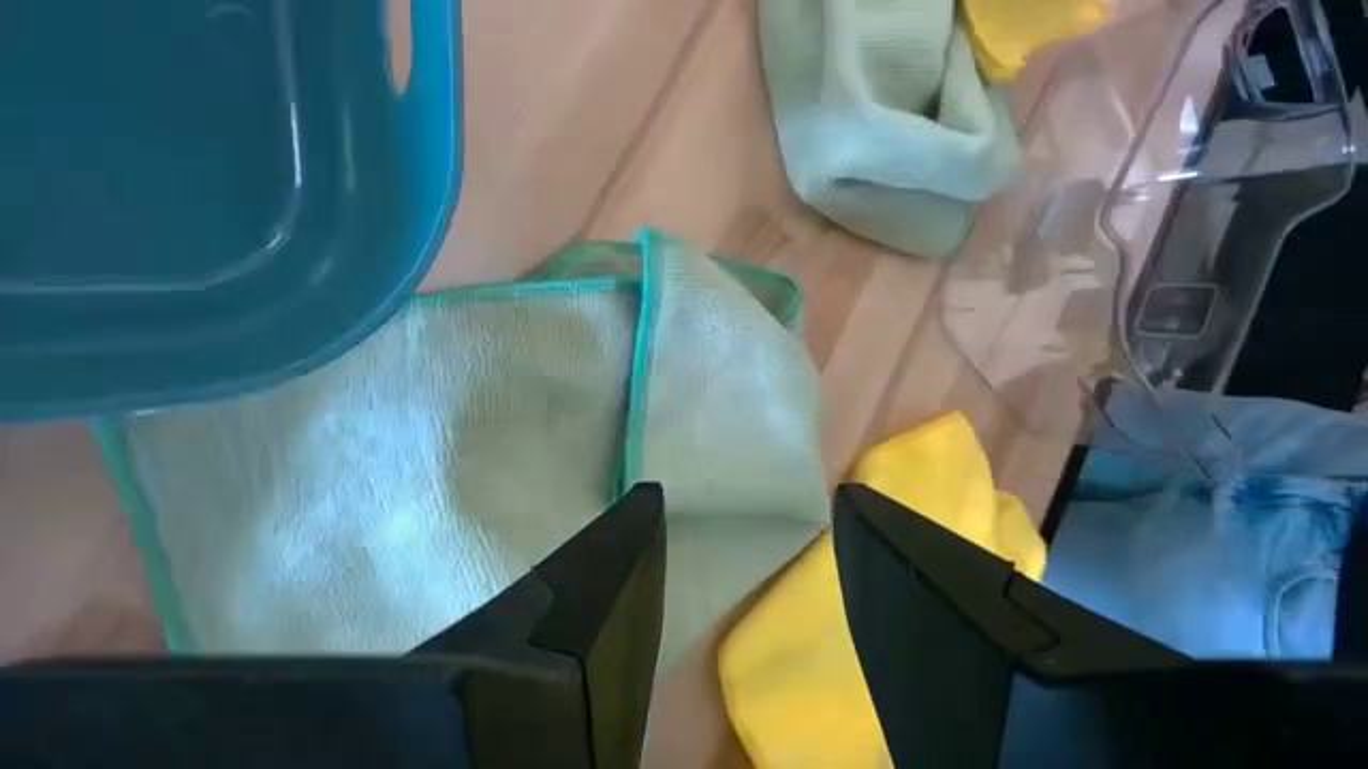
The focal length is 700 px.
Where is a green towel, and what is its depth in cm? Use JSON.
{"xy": [349, 500], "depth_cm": 22.2}
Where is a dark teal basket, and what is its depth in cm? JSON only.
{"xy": [229, 171], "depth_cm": 21.6}
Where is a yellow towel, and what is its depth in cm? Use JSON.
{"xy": [800, 708], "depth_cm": 34.7}
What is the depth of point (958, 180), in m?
0.322
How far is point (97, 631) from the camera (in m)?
0.215
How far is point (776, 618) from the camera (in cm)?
34.2
